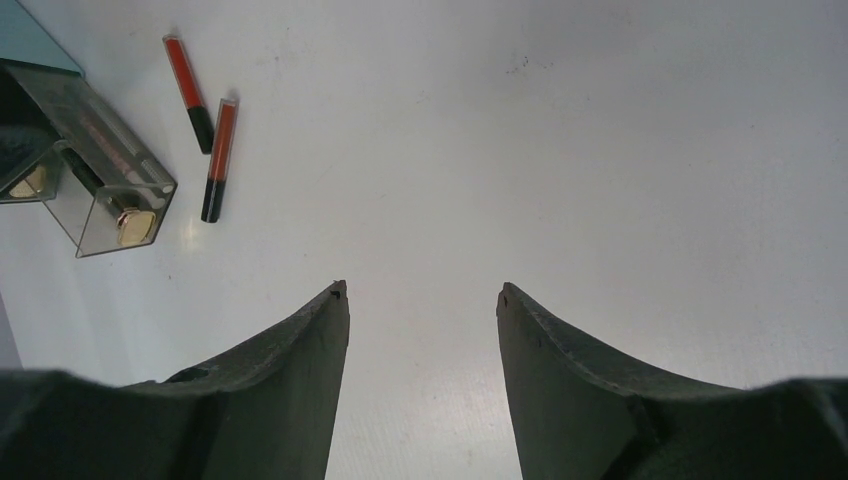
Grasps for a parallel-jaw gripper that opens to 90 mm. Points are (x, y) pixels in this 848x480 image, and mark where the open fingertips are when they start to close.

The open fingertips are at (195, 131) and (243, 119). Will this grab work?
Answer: Yes

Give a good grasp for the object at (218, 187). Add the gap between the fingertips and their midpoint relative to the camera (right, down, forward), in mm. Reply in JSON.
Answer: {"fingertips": [[194, 139], [248, 127]], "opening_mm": 68, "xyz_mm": [-170, -87, 352]}

